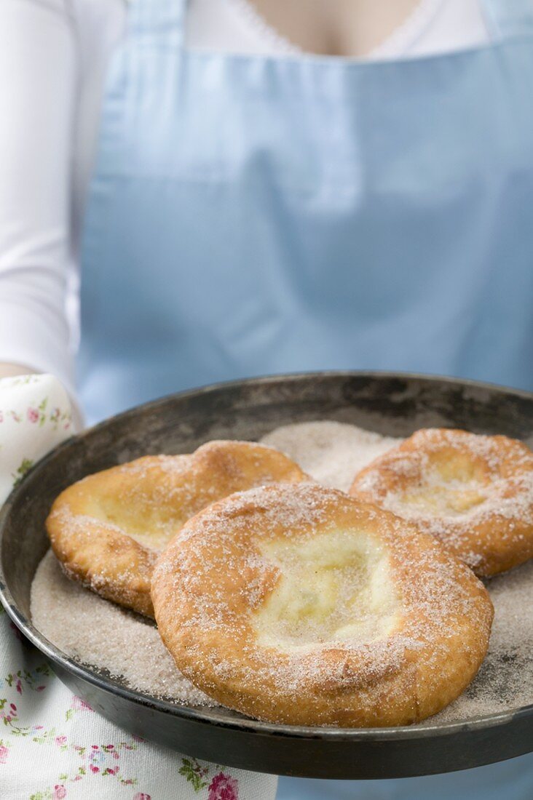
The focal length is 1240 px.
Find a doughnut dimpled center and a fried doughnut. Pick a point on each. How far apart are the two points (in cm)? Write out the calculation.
Doughnut dimpled center: at (328, 592), depth ≈ 45.1 cm
Fried doughnut: at (320, 609), depth ≈ 44.4 cm
Gap across the image ≈ 0.6 cm
Depth gap = 45.1 - 44.4 = 0.7 cm
Total distance = sqrt(gap across the image^2 + depth gap^2) = sqrt(0.6^2 + 0.7^2) = 0.9 cm
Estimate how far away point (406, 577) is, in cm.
44.5
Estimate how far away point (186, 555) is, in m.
0.44
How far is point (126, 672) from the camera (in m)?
0.44
